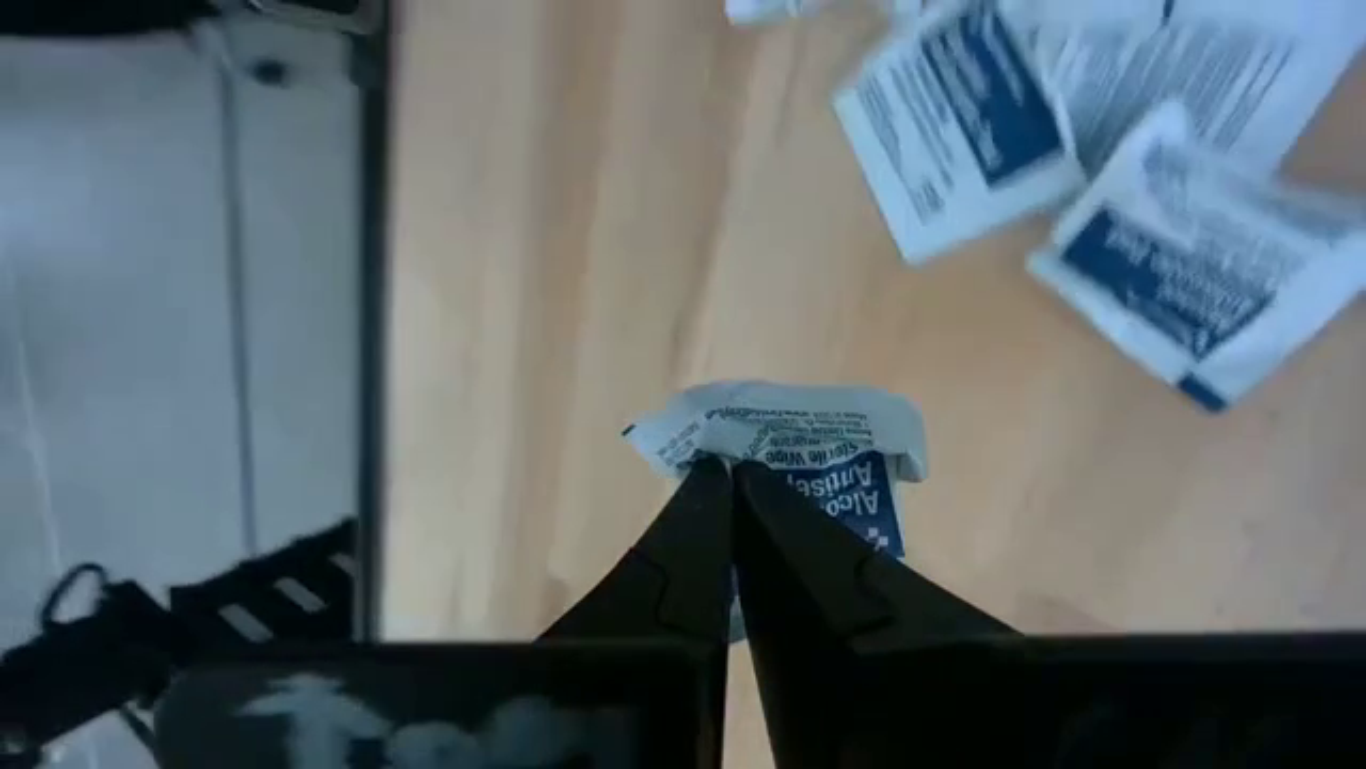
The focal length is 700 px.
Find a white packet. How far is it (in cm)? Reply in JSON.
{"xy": [1206, 259], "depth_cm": 13.8}
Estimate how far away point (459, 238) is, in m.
0.28
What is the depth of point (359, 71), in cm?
25.9
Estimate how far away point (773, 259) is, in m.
0.21
